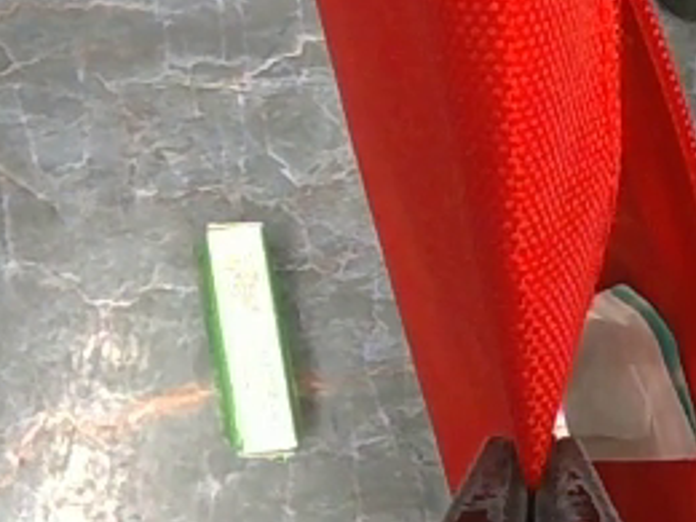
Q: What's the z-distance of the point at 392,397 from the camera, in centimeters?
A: about 32.7 cm
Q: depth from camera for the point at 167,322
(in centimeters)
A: about 32.7 cm
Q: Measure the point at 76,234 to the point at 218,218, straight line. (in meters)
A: about 0.037 m
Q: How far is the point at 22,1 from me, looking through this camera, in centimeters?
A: about 33.4 cm
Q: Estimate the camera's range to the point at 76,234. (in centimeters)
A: about 32.8 cm
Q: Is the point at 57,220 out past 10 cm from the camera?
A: yes
